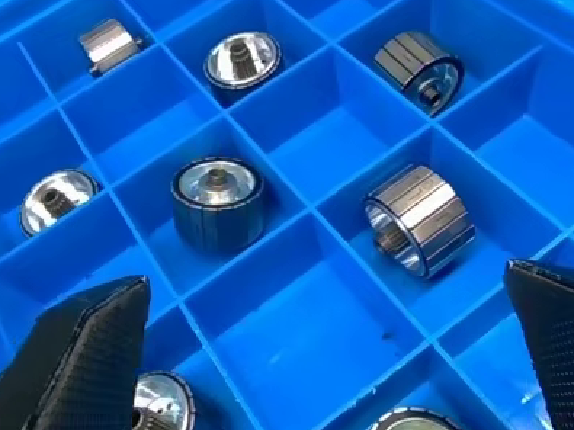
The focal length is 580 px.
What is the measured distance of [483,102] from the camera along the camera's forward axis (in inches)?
8.20

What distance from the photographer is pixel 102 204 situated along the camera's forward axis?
208mm

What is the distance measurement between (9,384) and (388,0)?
242mm

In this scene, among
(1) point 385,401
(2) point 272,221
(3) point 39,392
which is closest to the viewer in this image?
(3) point 39,392

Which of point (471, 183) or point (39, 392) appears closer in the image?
point (39, 392)

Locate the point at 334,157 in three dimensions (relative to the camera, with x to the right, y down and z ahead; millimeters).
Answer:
(20, -24, 237)

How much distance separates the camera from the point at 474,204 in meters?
0.203

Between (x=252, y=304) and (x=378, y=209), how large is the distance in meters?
0.056

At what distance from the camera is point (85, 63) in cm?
27.7

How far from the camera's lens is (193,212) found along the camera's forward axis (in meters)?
0.202

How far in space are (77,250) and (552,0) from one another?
0.190 meters

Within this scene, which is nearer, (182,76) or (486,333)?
(486,333)

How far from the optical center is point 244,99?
219 mm

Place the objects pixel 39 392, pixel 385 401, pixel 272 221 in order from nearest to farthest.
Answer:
pixel 39 392, pixel 385 401, pixel 272 221

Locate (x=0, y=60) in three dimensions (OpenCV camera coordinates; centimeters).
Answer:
(-13.2, -7.1, 25.7)

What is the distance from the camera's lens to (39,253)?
20.5 cm

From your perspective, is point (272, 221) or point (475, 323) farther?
point (272, 221)

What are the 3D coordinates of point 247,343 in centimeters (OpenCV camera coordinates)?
(-1.4, 4.5, 20.1)

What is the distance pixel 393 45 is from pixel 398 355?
11.6 centimetres

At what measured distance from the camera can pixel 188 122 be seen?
259 mm

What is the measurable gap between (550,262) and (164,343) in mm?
124

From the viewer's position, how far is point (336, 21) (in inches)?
10.87

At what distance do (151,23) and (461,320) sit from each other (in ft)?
0.690
